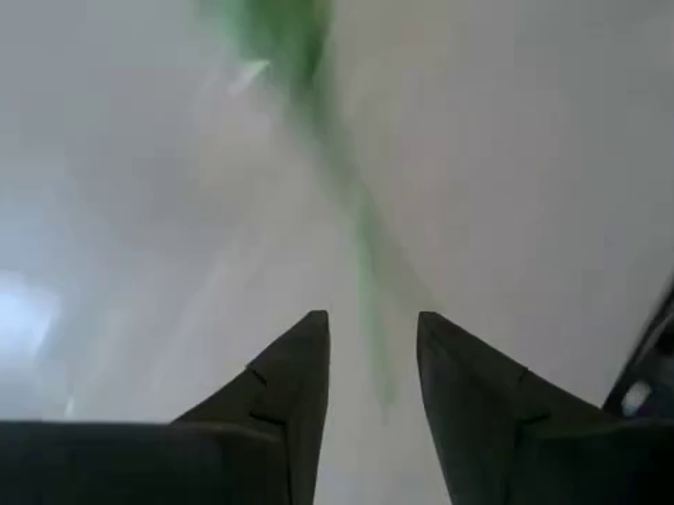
<question>How far away from the viewer does point [205, 334] sit?
[A] 479 millimeters [B] 244 millimeters</question>
<answer>B</answer>
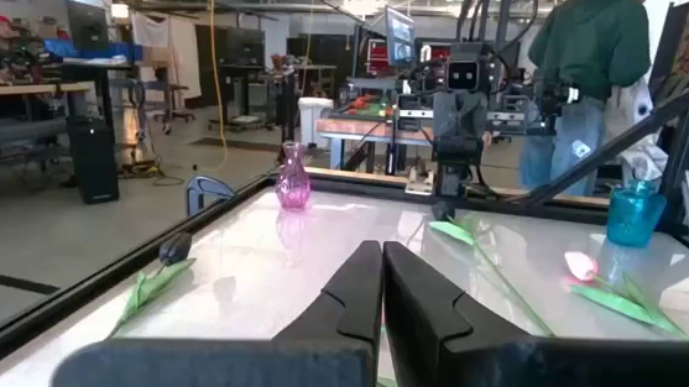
<question>How far away from the viewer does point [667, 292] sit?
[A] 747 millimeters [B] 1166 millimeters [C] 306 millimeters [D] 478 millimeters</question>
<answer>D</answer>
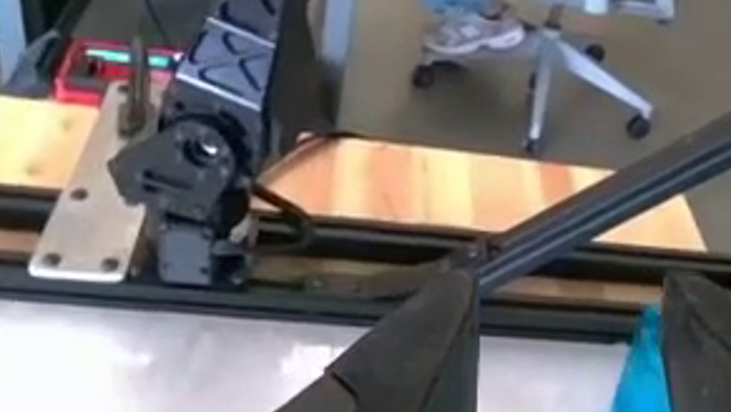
<question>How far away from the viewer does point [31, 373] sit?
[A] 1902 millimeters [B] 3913 millimeters [C] 450 millimeters [D] 925 millimeters</question>
<answer>C</answer>
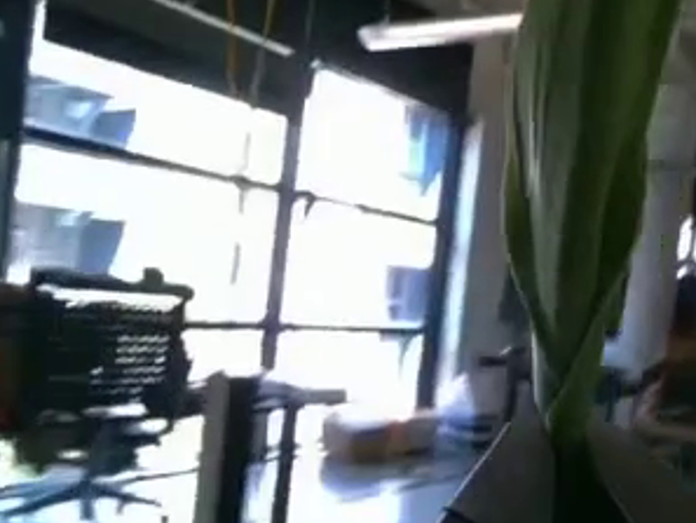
<question>How far away from the viewer does point [505, 512] sit?
[A] 120 millimeters [B] 71 millimeters</question>
<answer>B</answer>
